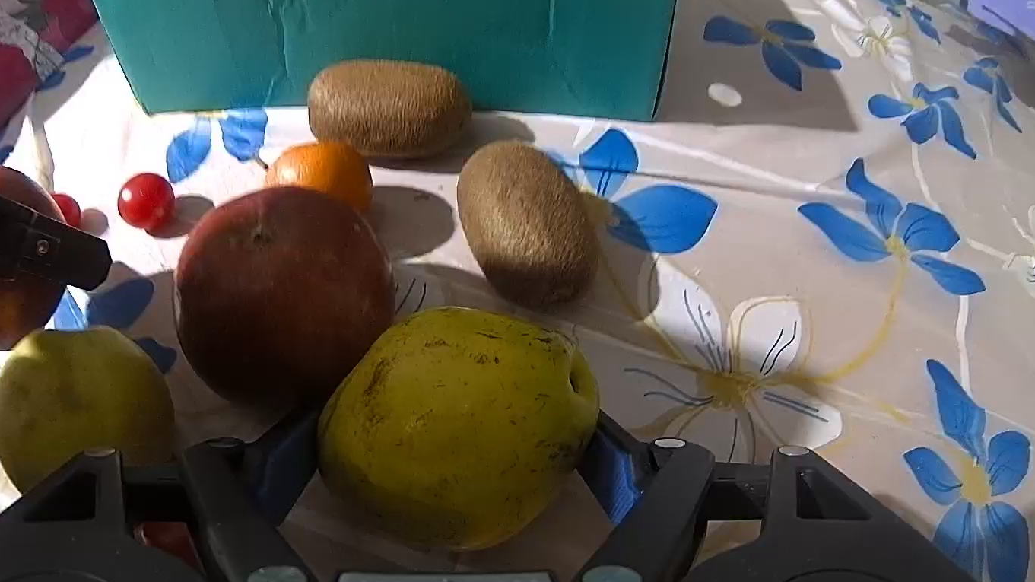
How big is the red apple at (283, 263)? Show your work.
Real size ~ 6.1 cm
Opposite edges: (282, 186), (286, 396)
Apparent size = sqrt((286 - 282)**2 + (396 - 186)**2) = 210 px
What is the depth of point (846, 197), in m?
0.22
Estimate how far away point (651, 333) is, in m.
0.19
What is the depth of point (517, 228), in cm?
17.8
